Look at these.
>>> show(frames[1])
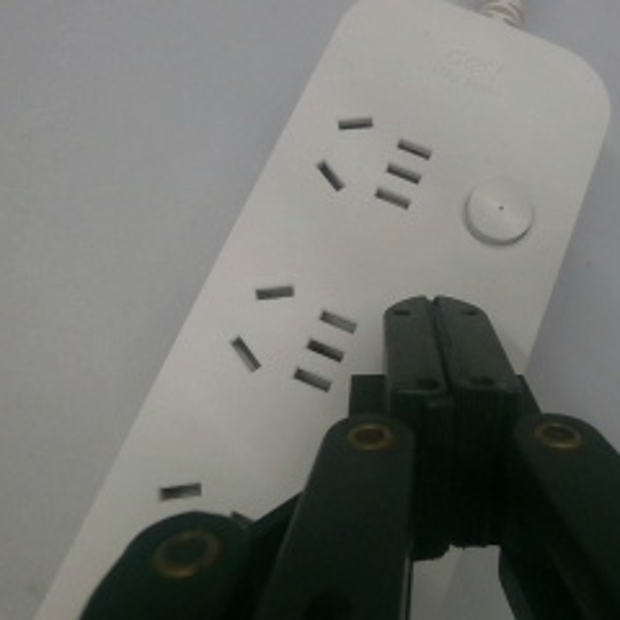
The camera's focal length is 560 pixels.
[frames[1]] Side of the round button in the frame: right.
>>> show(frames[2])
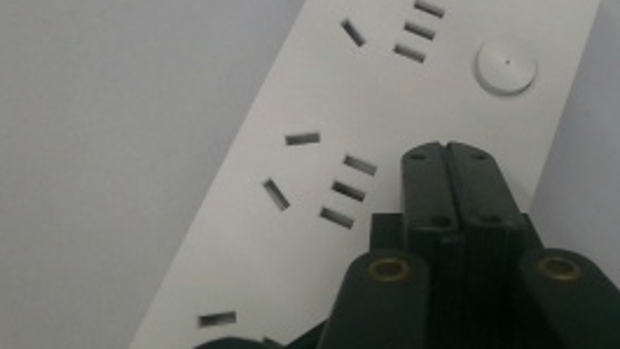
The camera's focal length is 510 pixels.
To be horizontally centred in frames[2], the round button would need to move left.
